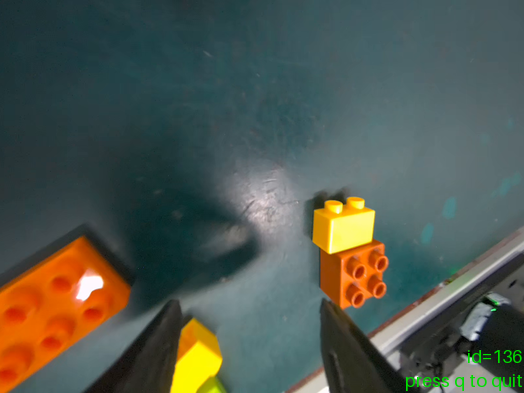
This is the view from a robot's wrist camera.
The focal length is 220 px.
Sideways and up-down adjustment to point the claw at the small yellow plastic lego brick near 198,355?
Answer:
26 millimetres to the left, 22 millimetres down
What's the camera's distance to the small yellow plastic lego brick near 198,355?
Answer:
103 millimetres
